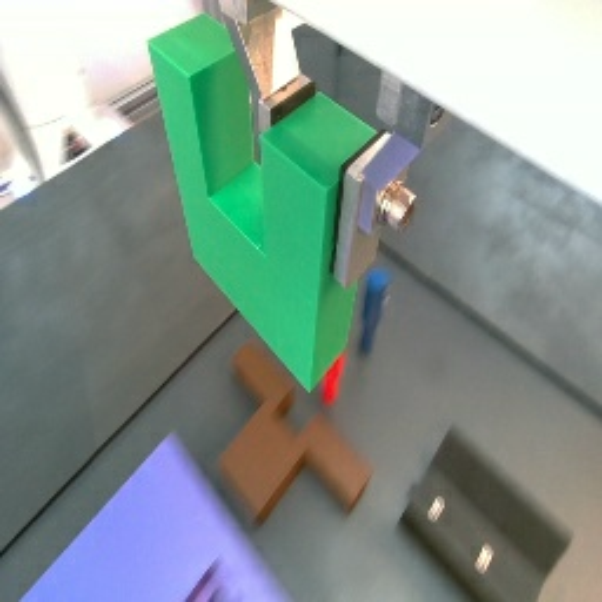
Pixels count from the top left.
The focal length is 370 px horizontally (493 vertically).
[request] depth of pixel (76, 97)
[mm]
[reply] 484 millimetres.
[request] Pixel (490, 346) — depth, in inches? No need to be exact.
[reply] 18 inches.
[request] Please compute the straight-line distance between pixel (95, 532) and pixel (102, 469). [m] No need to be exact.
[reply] 0.09 metres.
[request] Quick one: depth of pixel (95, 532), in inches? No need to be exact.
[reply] 12 inches.
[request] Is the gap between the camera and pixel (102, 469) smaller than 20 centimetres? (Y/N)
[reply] N.
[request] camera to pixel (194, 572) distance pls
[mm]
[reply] 300 millimetres.
